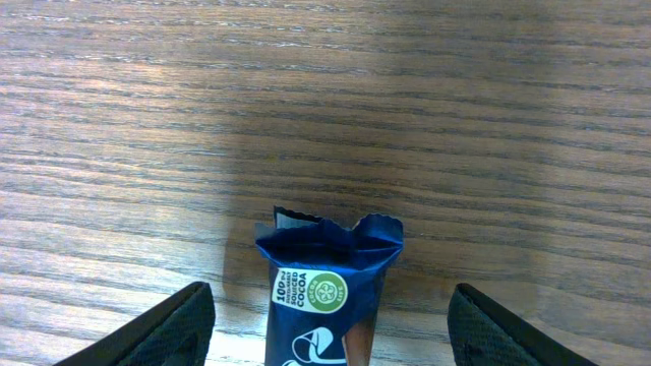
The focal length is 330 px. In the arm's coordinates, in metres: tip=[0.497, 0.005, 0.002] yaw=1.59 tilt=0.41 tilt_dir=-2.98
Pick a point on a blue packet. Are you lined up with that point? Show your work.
Blue packet: at (331, 259)
Spot straight below the gripper: (324, 300)
Offset right in the image: about 0.002 m
Offset up in the image: about 0.015 m
Image right, in the arm's axes = (cos(yaw), sin(yaw)) = (cos(1.59), sin(1.59)) = (-0.019, 1.000)
Image up, in the arm's axes = (-sin(yaw), cos(yaw)) = (-1.000, -0.019)
Move = offset right * image right + offset up * image up = 0.002 * (-0.019, 1.000) + 0.015 * (-1.000, -0.019) = (-0.015, 0.002) m
Goal = tip + move = (0.497, 0.005) + (-0.015, 0.002) = (0.482, 0.007) m
Length of the move = sqrt((-0.015)^2 + 0.002^2) = 0.015 m
Lined up (within 0.02 m)? 0.015 < 0.02, so yes
